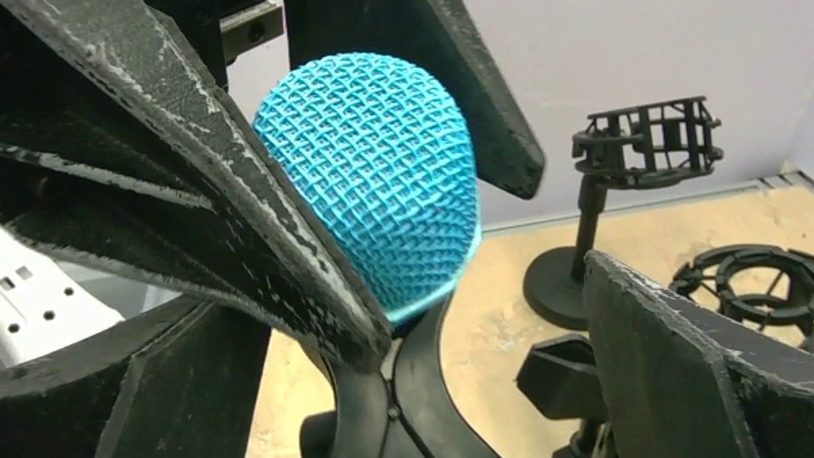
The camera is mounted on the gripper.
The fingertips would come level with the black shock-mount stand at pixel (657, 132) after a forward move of 28 cm.
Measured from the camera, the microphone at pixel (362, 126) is 10 cm away.
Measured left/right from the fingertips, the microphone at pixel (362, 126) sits 1 cm to the left.
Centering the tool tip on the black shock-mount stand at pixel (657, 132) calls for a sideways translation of 18 cm to the right.
